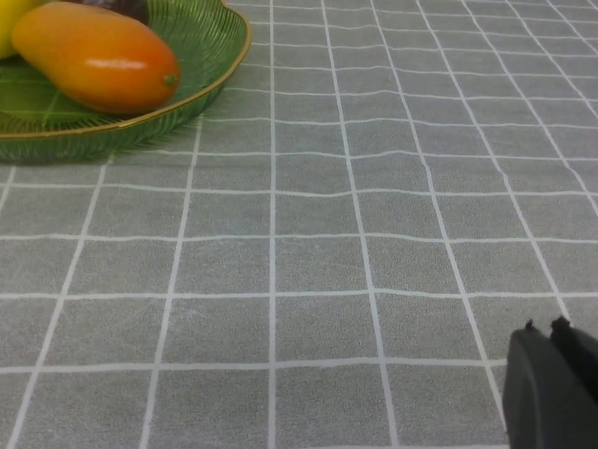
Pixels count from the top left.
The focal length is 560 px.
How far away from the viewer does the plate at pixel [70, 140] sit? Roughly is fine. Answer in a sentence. From the viewpoint of this photo, the plate at pixel [70, 140] is 310 mm away.
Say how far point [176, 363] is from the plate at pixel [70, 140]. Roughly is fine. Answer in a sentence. Going straight from point [176, 363] to the plate at pixel [70, 140] covers 141 mm.
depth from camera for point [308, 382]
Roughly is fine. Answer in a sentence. In this image, the depth of point [308, 382] is roughly 241 mm.
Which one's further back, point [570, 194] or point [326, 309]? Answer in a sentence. Seen from the camera, of point [570, 194] and point [326, 309] the further one is point [570, 194].
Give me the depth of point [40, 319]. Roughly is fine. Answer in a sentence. The scene depth at point [40, 319] is 261 mm.
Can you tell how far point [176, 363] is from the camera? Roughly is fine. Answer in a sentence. The distance from the camera to point [176, 363] is 246 mm.
